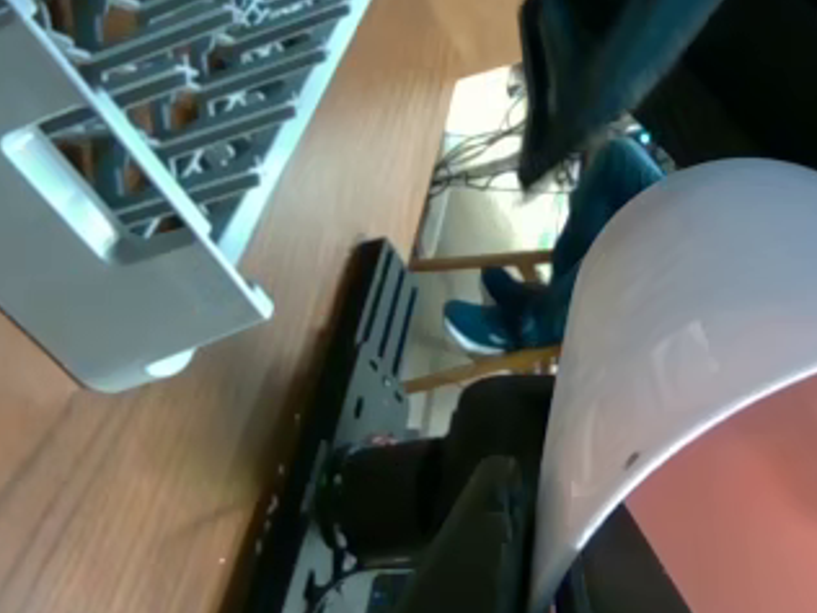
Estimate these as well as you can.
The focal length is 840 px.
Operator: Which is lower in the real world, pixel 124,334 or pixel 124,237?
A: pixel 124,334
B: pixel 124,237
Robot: A
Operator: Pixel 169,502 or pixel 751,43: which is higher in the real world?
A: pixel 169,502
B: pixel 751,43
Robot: B
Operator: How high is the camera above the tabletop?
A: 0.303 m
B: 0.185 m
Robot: A
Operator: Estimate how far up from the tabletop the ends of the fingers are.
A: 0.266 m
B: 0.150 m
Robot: A
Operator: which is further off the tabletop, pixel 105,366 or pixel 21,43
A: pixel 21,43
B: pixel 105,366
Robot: A
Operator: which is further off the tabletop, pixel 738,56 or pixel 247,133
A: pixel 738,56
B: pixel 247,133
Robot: A
